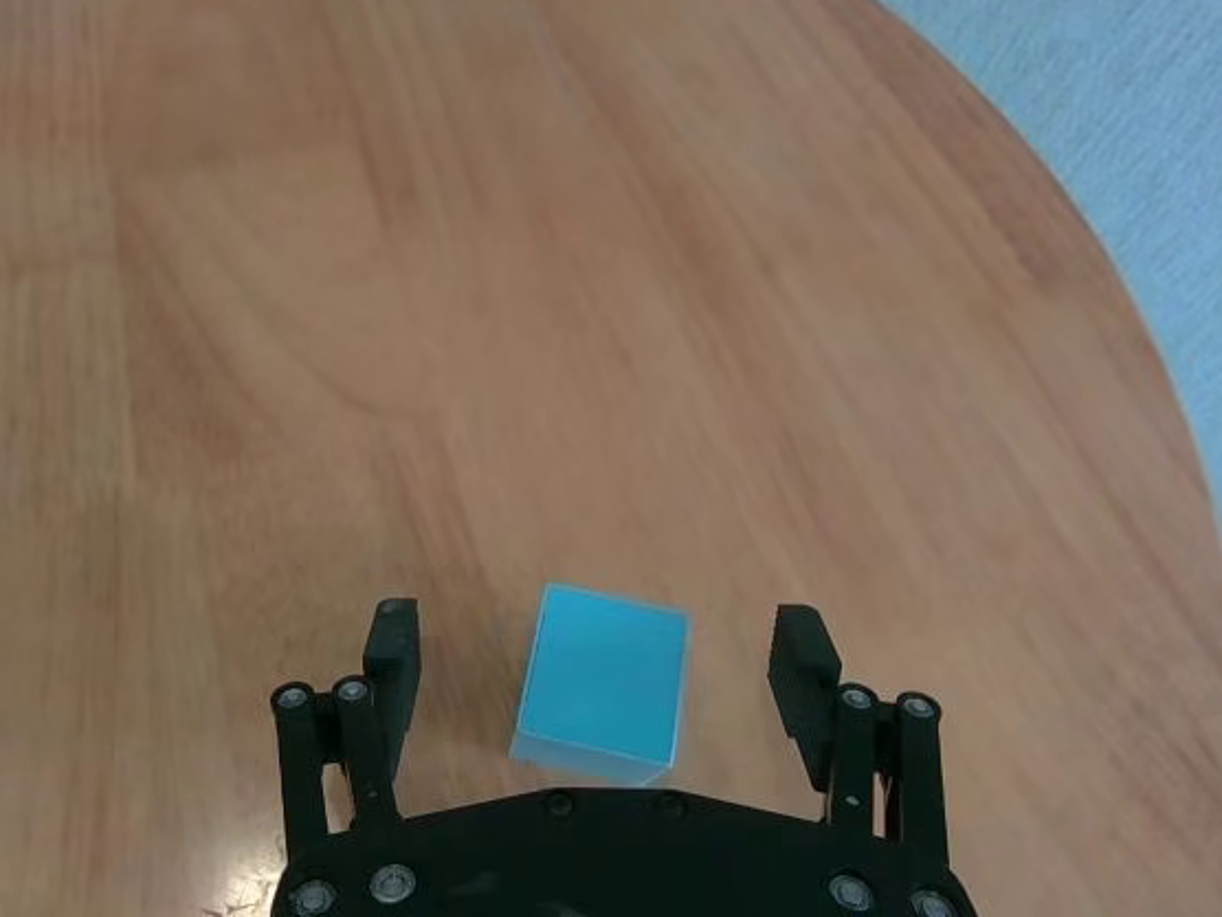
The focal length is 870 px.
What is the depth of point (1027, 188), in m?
0.299
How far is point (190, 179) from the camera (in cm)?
26.6
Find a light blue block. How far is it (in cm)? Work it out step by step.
Location: (596, 680)
Edge pixels: (589, 774), (624, 599)
Size in pixels = sqrt((624 - 589)^2 + (774 - 599)^2) = 178 px
Actual size: about 3.6 cm
Distance = focal length * actual size / size in pixels = 870 * 3.6 / 178 = 17.6 cm
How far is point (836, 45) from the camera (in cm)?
33.2
